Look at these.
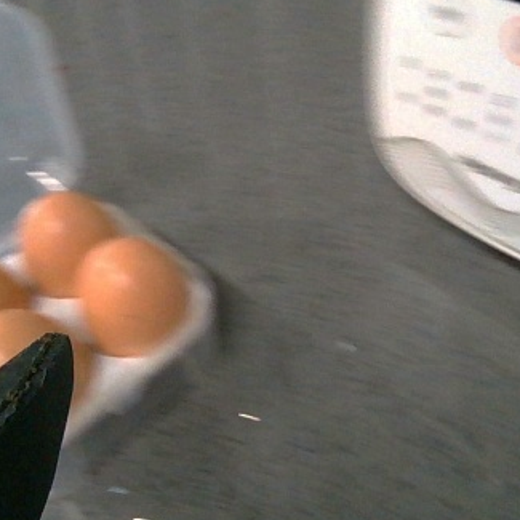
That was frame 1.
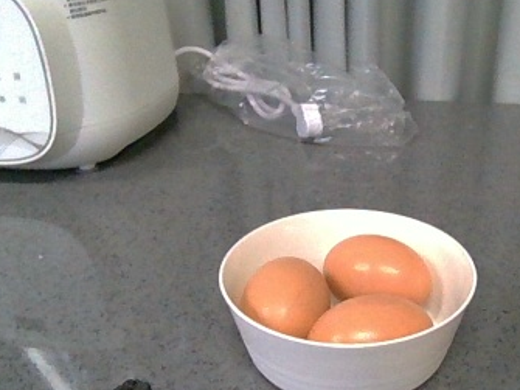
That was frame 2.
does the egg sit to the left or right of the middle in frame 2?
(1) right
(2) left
1

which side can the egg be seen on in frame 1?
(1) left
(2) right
1

